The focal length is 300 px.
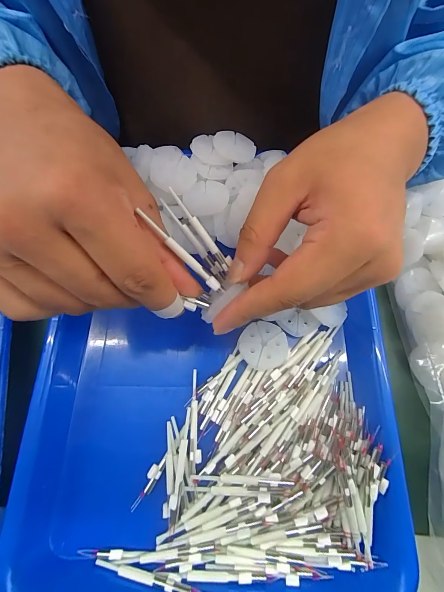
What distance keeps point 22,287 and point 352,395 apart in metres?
0.226

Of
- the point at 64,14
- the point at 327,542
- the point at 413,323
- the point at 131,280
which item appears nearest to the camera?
the point at 131,280

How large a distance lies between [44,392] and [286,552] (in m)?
0.187

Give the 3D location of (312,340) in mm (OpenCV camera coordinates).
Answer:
(74, 34, 244)

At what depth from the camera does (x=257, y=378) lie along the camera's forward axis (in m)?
0.236

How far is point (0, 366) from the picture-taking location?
225 millimetres

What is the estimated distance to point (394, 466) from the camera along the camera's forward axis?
0.203 metres

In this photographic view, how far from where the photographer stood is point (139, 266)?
13.6 centimetres

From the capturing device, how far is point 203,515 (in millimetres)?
212

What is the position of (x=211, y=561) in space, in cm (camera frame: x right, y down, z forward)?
(-0.5, 16.2, 20.6)

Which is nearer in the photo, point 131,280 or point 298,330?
point 131,280

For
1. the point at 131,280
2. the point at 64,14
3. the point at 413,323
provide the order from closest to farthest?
the point at 131,280 → the point at 64,14 → the point at 413,323

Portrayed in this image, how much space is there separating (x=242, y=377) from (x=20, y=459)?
0.502 feet

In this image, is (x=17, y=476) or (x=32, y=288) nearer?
(x=32, y=288)

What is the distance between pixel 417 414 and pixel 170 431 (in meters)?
0.183

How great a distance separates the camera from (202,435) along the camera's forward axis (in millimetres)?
228

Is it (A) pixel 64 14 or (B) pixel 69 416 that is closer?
(A) pixel 64 14

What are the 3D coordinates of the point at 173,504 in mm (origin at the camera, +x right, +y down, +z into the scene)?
(-30, 132, 212)

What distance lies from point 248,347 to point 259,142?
18.3 centimetres

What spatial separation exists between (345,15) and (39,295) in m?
0.224

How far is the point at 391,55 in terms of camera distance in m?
0.180

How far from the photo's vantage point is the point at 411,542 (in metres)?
0.192

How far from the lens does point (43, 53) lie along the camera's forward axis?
18.0 cm
